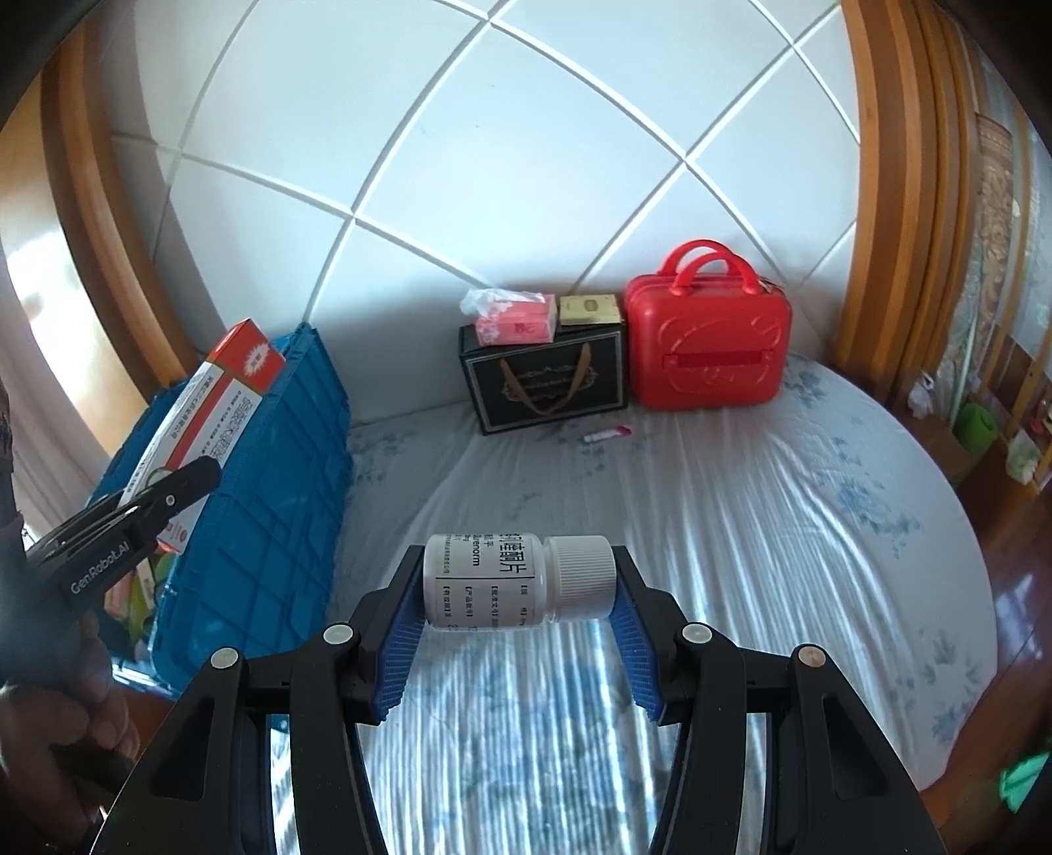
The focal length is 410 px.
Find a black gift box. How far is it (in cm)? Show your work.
Pixel: (575, 375)
Edges: (466, 380), (627, 375)
Apparent size = √((627 - 466)² + (380 - 375)²) = 161 px
True size ≈ 28.1 cm
Depth = focal length × true size / apparent size = 410 × 28.1 / 161 = 71.6 cm
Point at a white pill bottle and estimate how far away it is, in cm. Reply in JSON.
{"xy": [480, 580], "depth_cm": 10.2}
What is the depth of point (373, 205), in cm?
56.8
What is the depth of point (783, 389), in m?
0.706
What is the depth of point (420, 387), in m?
0.826
